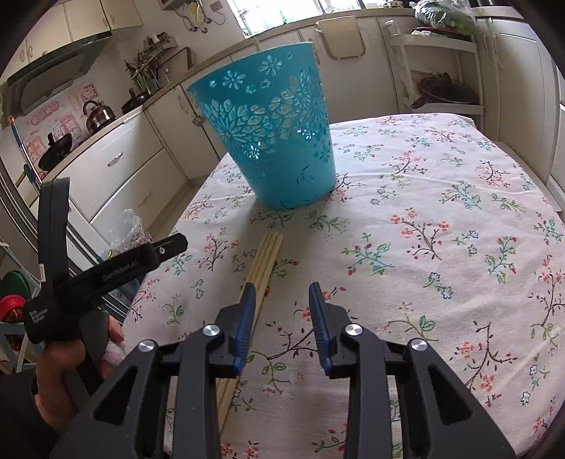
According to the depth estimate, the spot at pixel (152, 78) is 121 centimetres from the camera.
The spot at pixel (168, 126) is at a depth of 118 centimetres.
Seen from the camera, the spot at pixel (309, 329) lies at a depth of 14 centimetres.
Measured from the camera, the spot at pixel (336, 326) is 8 centimetres away.
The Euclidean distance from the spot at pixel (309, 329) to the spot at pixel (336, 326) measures 6 centimetres.
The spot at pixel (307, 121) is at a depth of 17 centimetres.
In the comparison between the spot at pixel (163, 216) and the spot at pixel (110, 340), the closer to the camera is the spot at pixel (110, 340).
